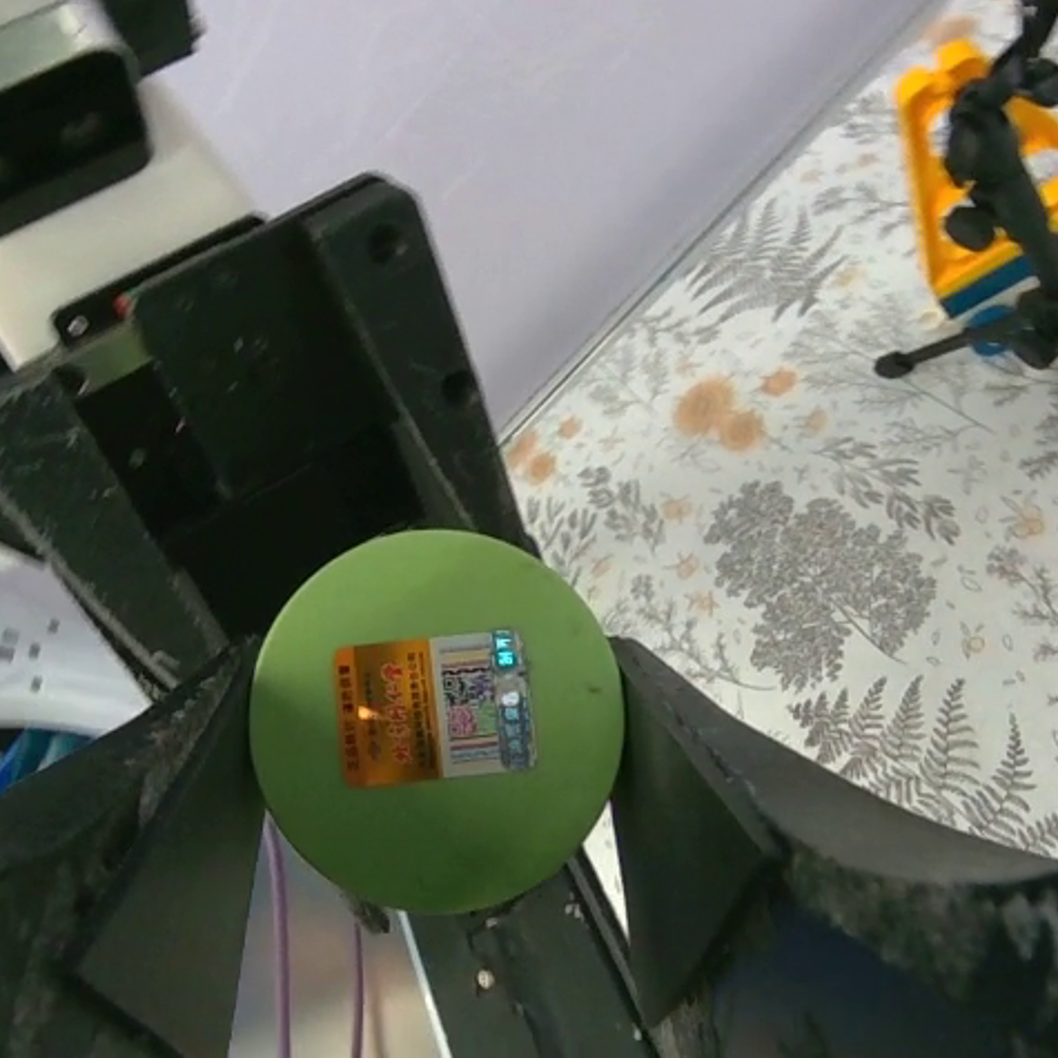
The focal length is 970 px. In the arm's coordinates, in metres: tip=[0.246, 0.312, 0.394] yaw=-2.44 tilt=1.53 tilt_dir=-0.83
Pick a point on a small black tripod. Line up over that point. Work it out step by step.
Small black tripod: pixel (1054, 328)
Going straight down, the gripper lands at: (438, 652)
Offset right in the image ≈ 0.092 m
Offset up in the image ≈ 0.273 m
Image right, in the arm's axes = (cos(yaw), sin(yaw)) = (cos(-2.44), sin(-2.44)) = (-0.764, -0.645)
Image up, in the arm's axes = (-sin(yaw), cos(yaw)) = (0.645, -0.764)
Move = offset right × image right + offset up × image up = 0.092 × (-0.764, -0.645) + 0.273 × (0.645, -0.764) = (0.106, -0.268) m
Target = tip + move = (0.246, 0.312) + (0.106, -0.268) = (0.352, 0.044) m
Distance to move = √(0.106² + (-0.268)²) = 0.288 m
Lined up to begin with (within 0.02 m)? 0.288 ≥ 0.02, so no
